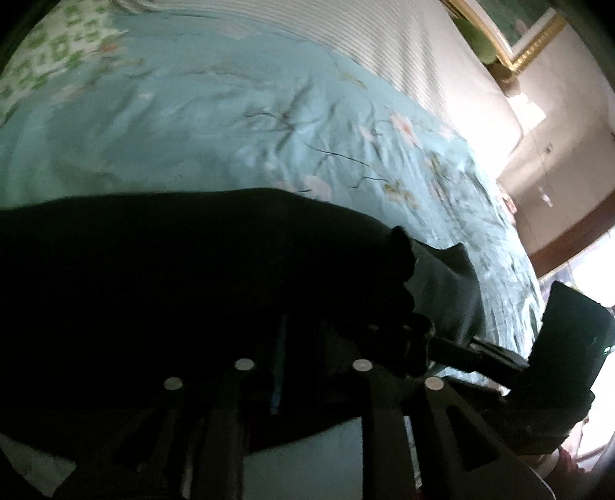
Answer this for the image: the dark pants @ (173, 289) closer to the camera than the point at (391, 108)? yep
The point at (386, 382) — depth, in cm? 6.4 cm
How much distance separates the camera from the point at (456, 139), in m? 0.540 m
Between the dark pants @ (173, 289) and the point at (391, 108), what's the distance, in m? 0.508 m
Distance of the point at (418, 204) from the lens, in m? 0.307 m
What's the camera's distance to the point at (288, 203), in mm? 143 mm
